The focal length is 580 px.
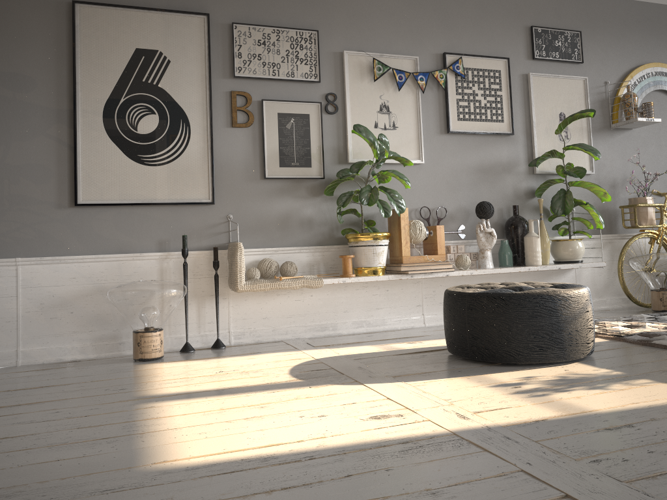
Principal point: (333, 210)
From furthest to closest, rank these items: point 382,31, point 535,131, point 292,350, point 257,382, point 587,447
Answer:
point 535,131, point 382,31, point 292,350, point 257,382, point 587,447

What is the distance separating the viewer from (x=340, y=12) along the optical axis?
4066mm

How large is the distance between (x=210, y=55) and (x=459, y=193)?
202 cm

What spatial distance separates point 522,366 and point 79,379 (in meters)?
2.09

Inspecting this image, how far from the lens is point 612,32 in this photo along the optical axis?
4.90 meters

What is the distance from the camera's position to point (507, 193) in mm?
4415

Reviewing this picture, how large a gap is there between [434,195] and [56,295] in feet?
8.42

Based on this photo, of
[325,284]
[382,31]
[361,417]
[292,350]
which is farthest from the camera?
[382,31]

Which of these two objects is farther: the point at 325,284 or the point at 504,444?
the point at 325,284

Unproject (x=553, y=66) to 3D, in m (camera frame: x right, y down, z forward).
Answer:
(1.78, -1.16, 4.66)

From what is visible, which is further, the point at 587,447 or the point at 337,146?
the point at 337,146

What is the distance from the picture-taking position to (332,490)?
4.48 feet

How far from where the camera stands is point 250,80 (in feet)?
12.5

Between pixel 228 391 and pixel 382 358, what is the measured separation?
897mm

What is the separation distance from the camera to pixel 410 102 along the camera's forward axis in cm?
417

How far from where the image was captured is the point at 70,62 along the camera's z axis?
344 cm

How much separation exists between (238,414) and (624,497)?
126cm

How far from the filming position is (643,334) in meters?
3.22

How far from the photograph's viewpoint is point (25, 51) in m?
3.37

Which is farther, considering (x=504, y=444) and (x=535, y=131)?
(x=535, y=131)

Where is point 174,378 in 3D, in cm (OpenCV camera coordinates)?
(-74, 78, 269)

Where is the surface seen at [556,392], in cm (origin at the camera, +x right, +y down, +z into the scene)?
(84, 68, 216)

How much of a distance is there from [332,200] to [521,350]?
173 centimetres
